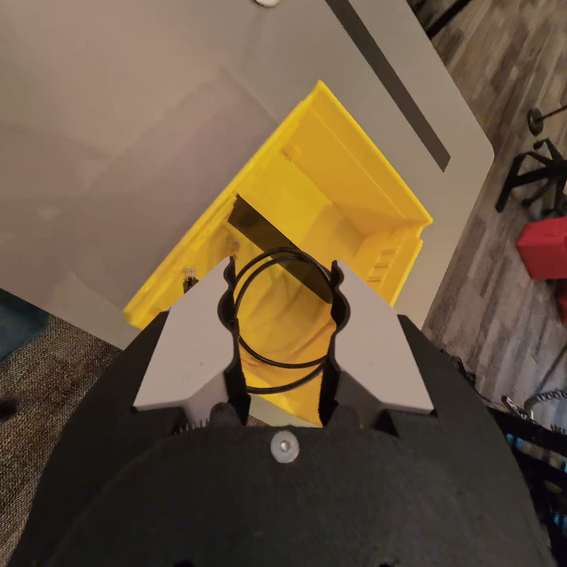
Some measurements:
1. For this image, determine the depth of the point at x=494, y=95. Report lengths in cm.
192 cm
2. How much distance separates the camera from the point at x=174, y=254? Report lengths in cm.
18 cm
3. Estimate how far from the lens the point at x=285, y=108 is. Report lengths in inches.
13 in
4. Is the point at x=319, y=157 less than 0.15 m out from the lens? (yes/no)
no
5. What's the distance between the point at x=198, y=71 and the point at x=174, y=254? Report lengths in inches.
10 in
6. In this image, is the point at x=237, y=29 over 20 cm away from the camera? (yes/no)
yes
